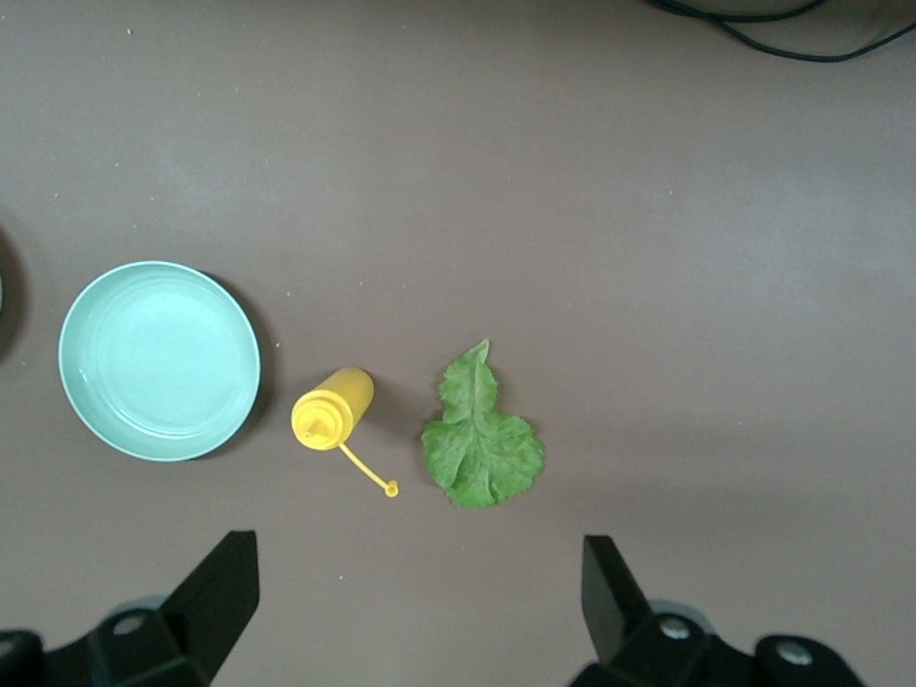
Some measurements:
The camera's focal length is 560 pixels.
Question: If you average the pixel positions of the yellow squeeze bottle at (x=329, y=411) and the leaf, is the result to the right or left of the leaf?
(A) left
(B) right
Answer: (A) left

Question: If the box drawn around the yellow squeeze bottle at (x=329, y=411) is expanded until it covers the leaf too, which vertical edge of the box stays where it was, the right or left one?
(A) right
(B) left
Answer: (B) left

